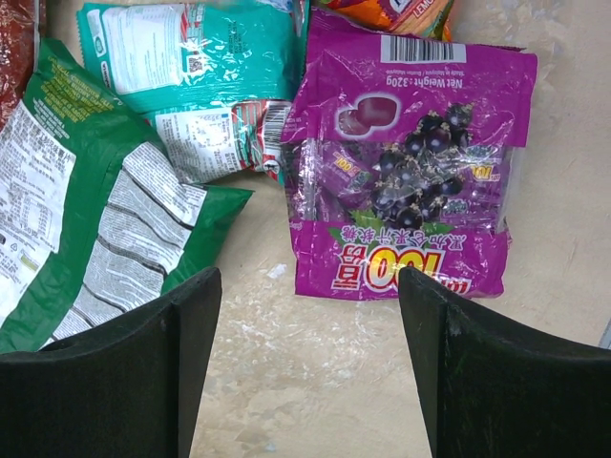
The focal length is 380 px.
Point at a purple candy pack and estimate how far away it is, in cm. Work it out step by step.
Pixel: (406, 128)
Edges: (379, 297), (419, 39)
Size in pixels = sqrt((419 - 379)^2 + (297 - 39)^2) = 261 px
True size ≈ 15.3 cm
Depth = focal length * true size / size in pixels = 380 * 15.3 / 261 = 22.3 cm
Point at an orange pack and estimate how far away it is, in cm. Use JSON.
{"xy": [423, 18], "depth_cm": 23.7}
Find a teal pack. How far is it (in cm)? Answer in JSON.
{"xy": [166, 56], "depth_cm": 24.5}
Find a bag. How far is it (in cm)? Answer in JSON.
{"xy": [102, 231], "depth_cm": 25.8}
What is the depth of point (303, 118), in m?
0.229
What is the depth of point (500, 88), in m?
0.204
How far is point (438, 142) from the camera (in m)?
0.215
